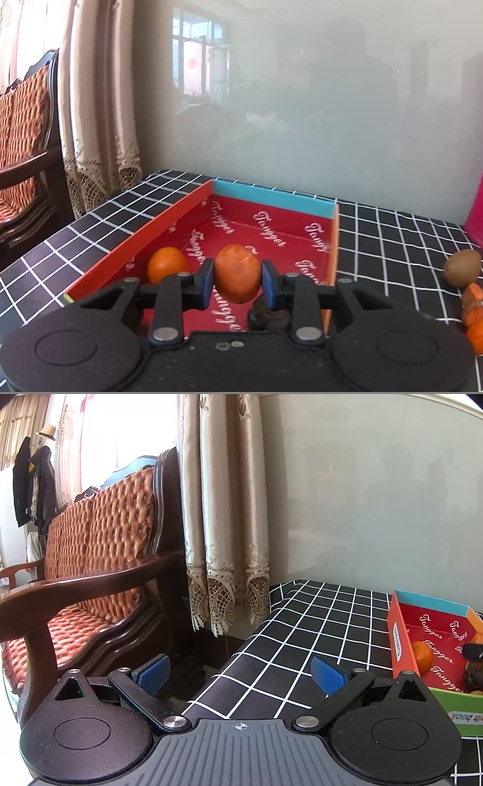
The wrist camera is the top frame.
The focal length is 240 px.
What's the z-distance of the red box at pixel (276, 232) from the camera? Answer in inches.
Its depth is about 12.4 inches.
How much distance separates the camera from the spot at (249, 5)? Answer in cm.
The spot at (249, 5) sits about 38.2 centimeters away.
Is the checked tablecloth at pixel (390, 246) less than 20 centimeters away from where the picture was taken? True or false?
False
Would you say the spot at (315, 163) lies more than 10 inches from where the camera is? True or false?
True
